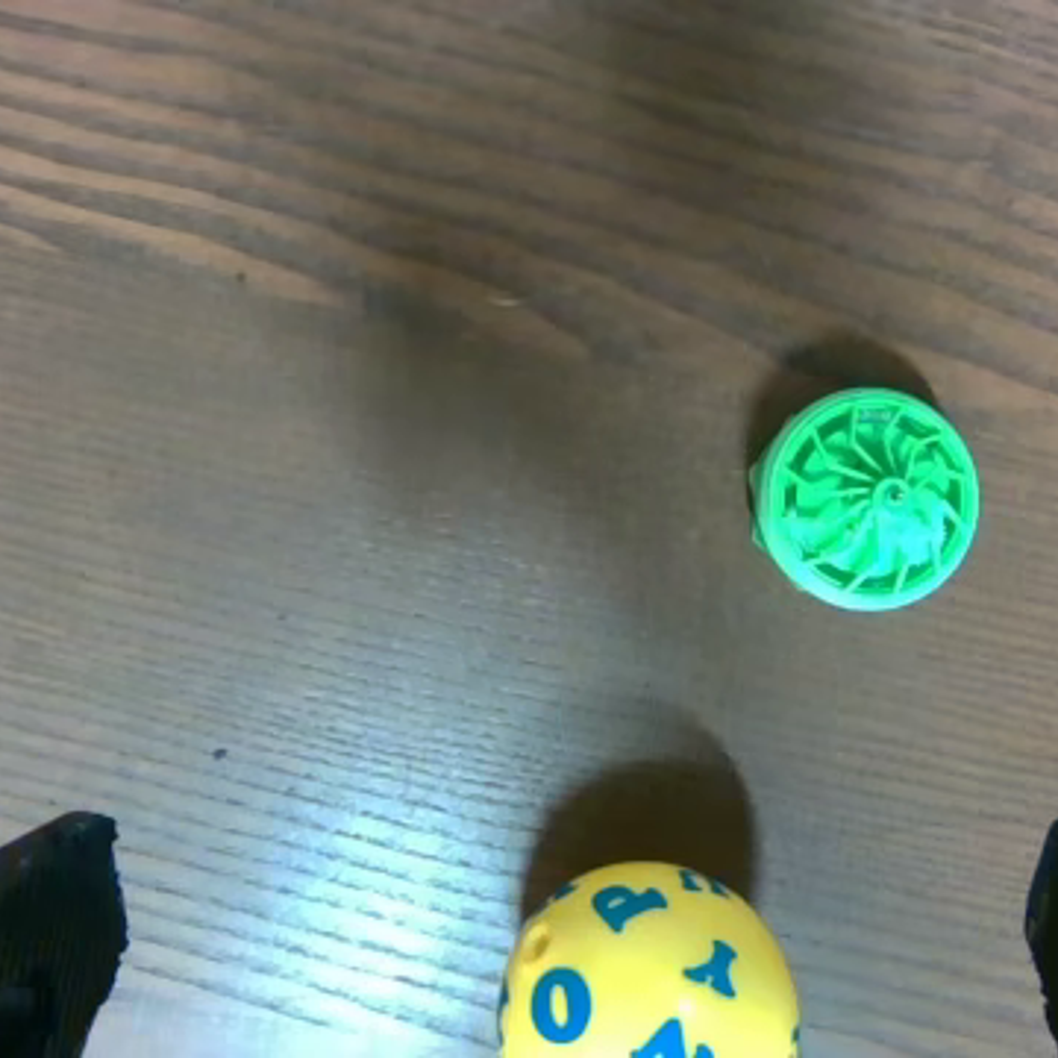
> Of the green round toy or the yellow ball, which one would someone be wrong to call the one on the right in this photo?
The yellow ball.
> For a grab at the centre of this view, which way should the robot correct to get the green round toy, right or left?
Right.
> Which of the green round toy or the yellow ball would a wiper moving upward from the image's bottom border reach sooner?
The yellow ball.
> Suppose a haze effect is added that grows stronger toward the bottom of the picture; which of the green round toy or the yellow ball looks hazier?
The yellow ball.
